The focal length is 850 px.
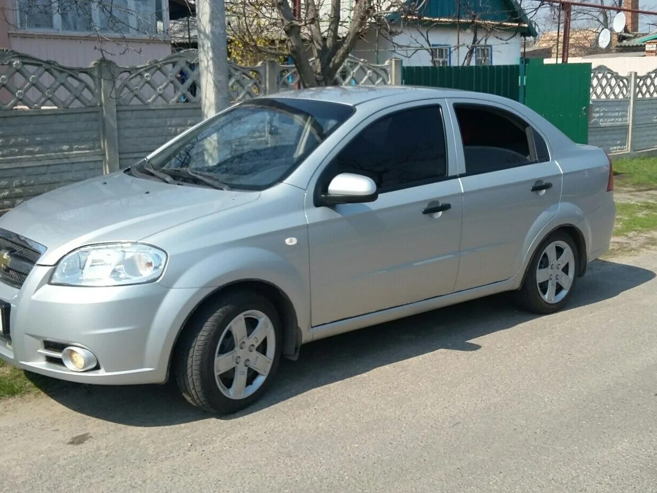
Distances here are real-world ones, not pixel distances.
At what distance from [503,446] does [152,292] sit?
1.92m

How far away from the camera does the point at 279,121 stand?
5515 mm

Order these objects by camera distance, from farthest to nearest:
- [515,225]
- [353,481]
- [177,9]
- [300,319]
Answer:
[177,9] → [515,225] → [300,319] → [353,481]

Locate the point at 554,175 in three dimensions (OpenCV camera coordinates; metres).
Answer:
(1.70, -0.53, 6.34)

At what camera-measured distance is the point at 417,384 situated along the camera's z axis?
5136 millimetres

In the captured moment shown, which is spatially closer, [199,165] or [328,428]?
[328,428]

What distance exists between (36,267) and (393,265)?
2124 millimetres

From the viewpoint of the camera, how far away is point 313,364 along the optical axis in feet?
18.0

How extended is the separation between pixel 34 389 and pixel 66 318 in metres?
1.02

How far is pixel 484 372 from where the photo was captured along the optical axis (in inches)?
211

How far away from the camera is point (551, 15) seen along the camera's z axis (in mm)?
23232

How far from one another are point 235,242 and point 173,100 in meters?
6.32

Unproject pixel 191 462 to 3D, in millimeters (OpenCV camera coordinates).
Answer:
(-657, 1034, 4120)

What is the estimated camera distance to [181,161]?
18.4ft

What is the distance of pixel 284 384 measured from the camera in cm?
515

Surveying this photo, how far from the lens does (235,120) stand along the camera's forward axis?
5.82m

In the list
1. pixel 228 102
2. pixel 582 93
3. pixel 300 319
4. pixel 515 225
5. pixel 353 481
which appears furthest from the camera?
pixel 582 93

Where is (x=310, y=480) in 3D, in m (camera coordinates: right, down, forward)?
(-0.08, 1.08, 3.95)

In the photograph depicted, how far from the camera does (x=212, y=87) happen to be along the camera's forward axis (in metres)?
7.31

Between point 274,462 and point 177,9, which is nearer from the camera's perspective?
point 274,462

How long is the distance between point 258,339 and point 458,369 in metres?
1.40

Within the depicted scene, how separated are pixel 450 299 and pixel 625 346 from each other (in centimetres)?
127

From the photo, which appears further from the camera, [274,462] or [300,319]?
[300,319]
